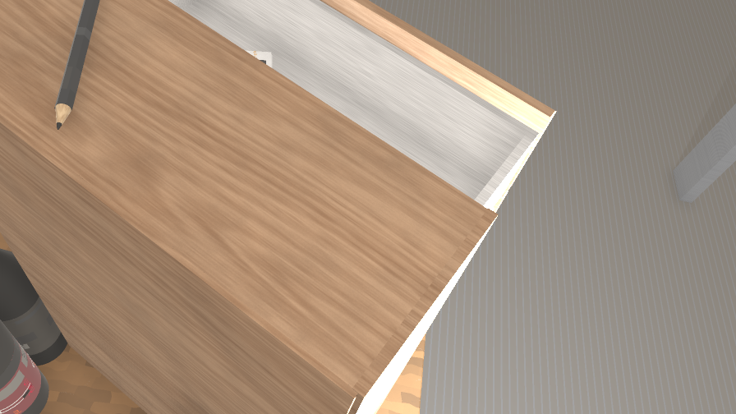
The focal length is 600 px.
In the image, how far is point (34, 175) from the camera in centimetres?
40.3

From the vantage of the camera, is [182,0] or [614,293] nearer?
[182,0]

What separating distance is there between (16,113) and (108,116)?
5.4cm

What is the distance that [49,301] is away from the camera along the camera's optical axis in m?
0.71

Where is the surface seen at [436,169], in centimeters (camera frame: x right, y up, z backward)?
(6.4, 3.5, -55.7)

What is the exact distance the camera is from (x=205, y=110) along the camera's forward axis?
0.41 m

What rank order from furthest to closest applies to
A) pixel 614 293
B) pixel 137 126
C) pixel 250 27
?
pixel 614 293 → pixel 250 27 → pixel 137 126

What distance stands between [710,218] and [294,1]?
2.19 metres

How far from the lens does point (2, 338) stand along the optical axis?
2.173 feet

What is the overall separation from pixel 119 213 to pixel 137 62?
0.13 meters

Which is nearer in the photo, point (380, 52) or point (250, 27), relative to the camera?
point (380, 52)

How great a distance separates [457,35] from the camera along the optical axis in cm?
263.1

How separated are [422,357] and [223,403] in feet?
1.61

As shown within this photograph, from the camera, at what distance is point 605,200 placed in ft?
7.28

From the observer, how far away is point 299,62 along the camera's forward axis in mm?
600

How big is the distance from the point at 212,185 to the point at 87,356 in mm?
575

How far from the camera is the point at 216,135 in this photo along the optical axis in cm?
39.6

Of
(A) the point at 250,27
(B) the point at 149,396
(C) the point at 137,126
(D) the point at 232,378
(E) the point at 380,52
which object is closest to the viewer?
(C) the point at 137,126

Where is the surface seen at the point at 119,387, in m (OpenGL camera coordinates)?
(-0.341, -0.247, -0.823)

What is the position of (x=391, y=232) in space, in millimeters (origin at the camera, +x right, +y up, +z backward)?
(15, -16, -375)

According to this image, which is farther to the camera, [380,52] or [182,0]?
[182,0]

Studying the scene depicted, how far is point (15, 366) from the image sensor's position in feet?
2.30

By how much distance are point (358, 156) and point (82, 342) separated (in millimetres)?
547
